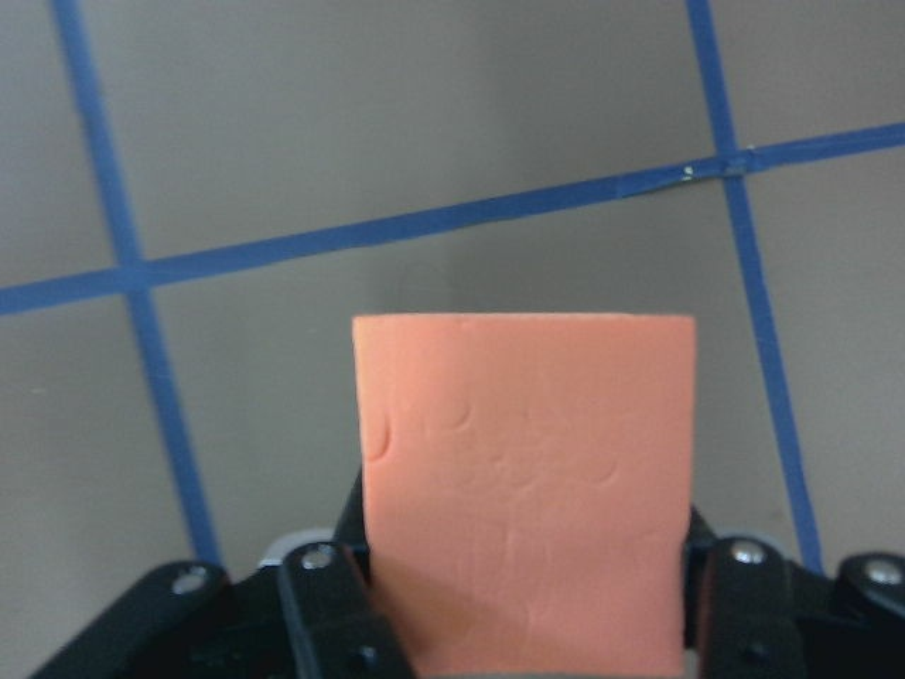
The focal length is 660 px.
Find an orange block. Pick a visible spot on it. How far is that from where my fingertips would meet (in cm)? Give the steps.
Where the fingertips would meet: at (511, 497), depth ≈ 15.9 cm
Orange block: at (526, 437), depth ≈ 11.1 cm
Ahead = object depth - fingertip depth = 11.1 - 15.9 = -4.8 cm
Right of the fingertips ≈ -0.1 cm
Down from the fingertips ≈ -2.2 cm
Distance = sqrt(ahead^2 + right^2 + down^2) = sqrt((-4.8)^2 + (-0.1)^2 + (-2.2)^2) = 5.3 cm
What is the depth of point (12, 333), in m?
0.239
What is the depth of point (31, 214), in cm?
24.1
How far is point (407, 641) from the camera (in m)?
0.083
